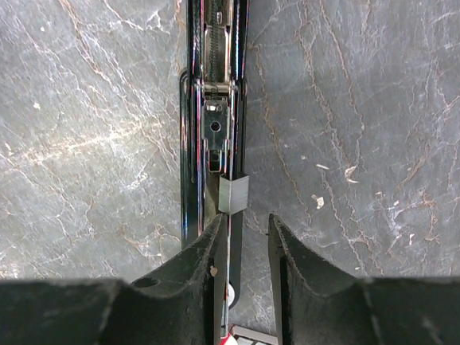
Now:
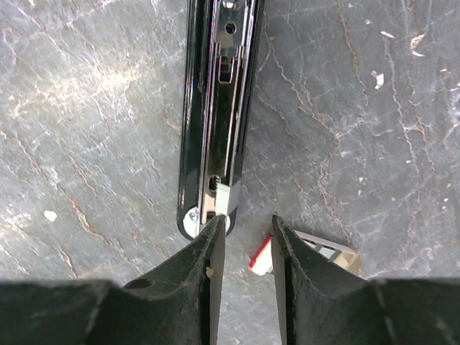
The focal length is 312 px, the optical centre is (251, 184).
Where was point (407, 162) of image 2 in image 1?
[356, 268]
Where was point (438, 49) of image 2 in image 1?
[371, 177]
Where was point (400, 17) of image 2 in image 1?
[332, 154]
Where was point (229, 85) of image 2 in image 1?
moved
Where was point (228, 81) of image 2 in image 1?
moved
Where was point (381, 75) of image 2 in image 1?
[321, 198]
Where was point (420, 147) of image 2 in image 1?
[367, 256]
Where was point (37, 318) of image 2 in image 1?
on the gripper
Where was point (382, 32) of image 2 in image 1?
[317, 165]
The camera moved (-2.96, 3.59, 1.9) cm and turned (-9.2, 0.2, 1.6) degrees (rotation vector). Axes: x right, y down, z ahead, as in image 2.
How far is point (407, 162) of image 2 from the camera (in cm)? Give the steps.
Same point in image 1: (356, 268)
Lens distortion: small
Without the rotation = (356, 268) rotated by (9.2, -0.2, -1.6) degrees = (353, 213)
Shift in x = 353 − 407 = -54 px
Pixels from centre = 353 − 251 = 102 px
Depth = (focal length × move right − pixels from centre × move ahead) ÷ shift = (312 × (-2.96) − 102 × 1.9) ÷ (-54) = (-923.52 − 193.8) ÷ (-54) = -1117.32 ÷ (-54) = 20.7 cm
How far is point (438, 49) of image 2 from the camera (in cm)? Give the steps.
Same point in image 1: (371, 177)
Lens distortion: small
Without the rotation = (371, 177) rotated by (9.2, -0.2, -1.6) degrees = (371, 123)
Shift in y = 123 − 49 = 74 px
Pixels from centre = 123 − 184 = -61 px
Depth = (focal length × move down − pixels from centre × move ahead) ÷ shift = (312 × 3.59 − (-61) × 1.9) ÷ 74 = (1120.08 − (-115.9)) ÷ 74 = 1235.98 ÷ 74 = 16.7 cm
